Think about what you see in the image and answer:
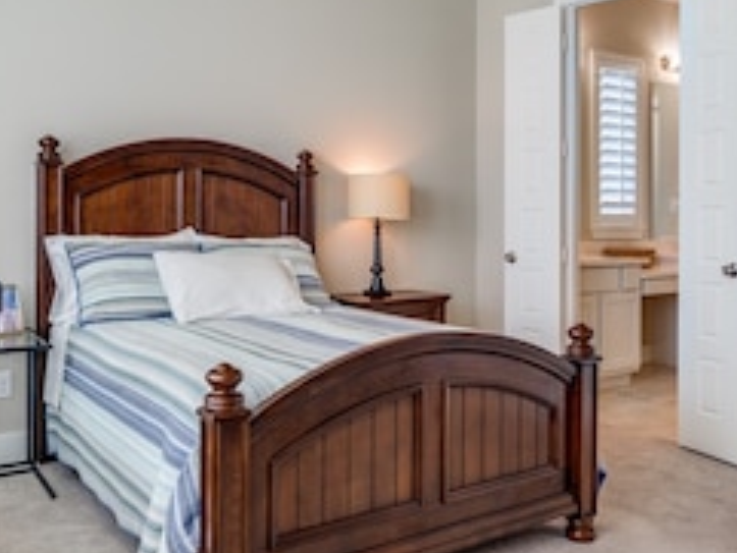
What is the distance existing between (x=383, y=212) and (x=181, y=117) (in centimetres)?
124

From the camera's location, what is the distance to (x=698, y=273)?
3989 mm

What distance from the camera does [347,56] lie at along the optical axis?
489 cm

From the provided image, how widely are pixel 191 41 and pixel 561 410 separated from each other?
2750mm

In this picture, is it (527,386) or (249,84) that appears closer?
(527,386)

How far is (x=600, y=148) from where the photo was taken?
19.7ft

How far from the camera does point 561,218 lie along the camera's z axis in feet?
15.6

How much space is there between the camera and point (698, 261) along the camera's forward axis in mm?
3993

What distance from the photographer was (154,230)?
4204mm

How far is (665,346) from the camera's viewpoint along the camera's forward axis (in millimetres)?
6583

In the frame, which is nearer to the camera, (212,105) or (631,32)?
(212,105)

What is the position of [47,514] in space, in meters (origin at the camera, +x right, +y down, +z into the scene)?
(-1.25, 0.92, 3.28)

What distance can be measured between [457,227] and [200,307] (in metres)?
2.34

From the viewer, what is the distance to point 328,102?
15.9ft

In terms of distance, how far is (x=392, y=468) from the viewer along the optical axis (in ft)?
8.31

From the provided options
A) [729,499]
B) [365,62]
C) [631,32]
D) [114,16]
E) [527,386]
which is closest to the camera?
[527,386]

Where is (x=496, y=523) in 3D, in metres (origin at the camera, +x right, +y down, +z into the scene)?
(0.43, 0.81, 2.78)

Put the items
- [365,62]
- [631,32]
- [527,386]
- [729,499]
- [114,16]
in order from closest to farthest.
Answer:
[527,386] < [729,499] < [114,16] < [365,62] < [631,32]

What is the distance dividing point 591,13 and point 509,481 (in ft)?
13.7

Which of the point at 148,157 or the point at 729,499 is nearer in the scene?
the point at 729,499

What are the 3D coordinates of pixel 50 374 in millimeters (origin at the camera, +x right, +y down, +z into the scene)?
(-1452, 433, 3788)

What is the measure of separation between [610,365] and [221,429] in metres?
3.93

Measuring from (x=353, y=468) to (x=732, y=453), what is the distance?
7.44ft
